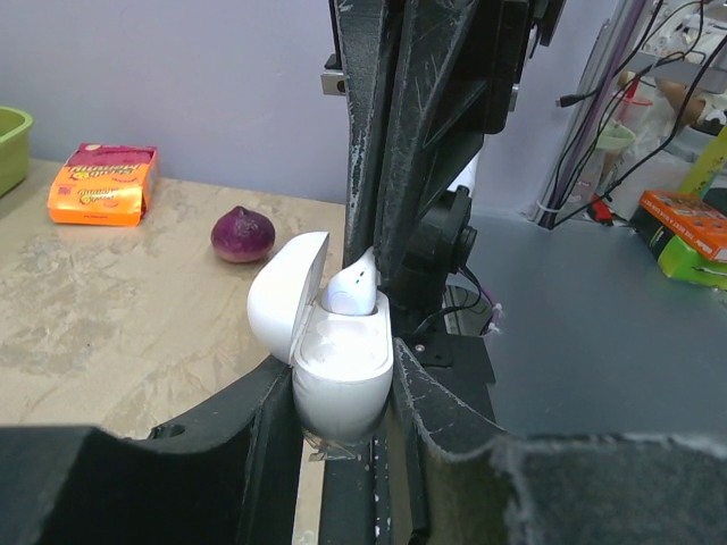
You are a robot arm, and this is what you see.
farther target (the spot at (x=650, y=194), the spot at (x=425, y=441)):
spot at (x=650, y=194)
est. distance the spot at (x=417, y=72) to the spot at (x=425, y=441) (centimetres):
9.8
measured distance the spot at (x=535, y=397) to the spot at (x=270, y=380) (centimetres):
39.3
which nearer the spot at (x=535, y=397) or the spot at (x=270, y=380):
spot at (x=270, y=380)
